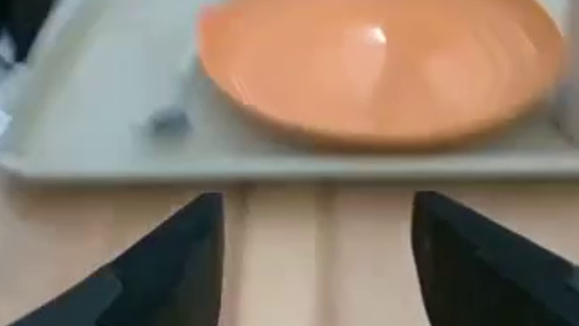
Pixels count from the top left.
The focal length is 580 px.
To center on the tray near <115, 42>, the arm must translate left.
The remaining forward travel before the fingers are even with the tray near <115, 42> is 0.37 m.
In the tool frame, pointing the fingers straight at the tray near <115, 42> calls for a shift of 0.13 m left and 0.06 m down.
